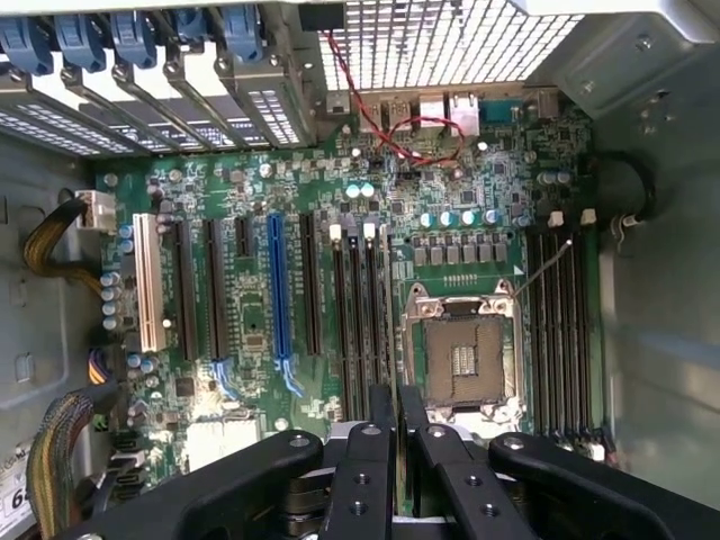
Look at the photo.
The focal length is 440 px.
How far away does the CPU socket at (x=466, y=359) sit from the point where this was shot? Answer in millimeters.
about 289 millimeters
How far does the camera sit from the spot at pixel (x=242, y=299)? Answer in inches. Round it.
about 11 inches
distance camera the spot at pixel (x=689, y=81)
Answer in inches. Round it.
about 7 inches
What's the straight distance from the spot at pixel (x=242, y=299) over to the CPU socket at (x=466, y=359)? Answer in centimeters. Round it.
about 15 centimeters
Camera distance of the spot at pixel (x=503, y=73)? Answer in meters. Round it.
about 0.23 meters
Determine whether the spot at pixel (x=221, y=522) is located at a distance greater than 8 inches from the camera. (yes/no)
no
